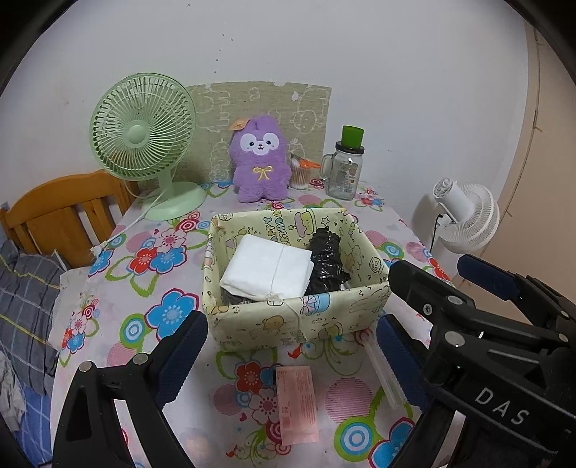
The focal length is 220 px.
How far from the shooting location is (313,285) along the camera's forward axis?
0.267m

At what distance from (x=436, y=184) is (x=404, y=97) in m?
0.323

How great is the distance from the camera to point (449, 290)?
0.076m

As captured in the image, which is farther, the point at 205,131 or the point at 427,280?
the point at 205,131

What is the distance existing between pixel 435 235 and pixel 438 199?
15.2 centimetres

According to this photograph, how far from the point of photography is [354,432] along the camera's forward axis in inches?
6.77

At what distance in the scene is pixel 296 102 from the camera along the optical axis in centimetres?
48.0

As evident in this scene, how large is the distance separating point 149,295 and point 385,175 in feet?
2.400

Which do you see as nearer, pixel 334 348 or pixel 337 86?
pixel 334 348

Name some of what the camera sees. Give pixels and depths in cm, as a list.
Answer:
- pink packet (297,405): 19.0 cm

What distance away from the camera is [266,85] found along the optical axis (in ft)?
1.438

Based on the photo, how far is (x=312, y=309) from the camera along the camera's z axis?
194 mm

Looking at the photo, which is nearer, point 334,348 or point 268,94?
point 334,348

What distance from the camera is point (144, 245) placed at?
1.211ft

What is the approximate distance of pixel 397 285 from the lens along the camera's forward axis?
4.17 inches

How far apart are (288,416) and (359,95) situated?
27.60 inches

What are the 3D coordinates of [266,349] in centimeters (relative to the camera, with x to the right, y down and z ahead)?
(-2.9, 11.8, 24.8)

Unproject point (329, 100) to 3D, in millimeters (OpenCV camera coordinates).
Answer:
(104, -406, 487)
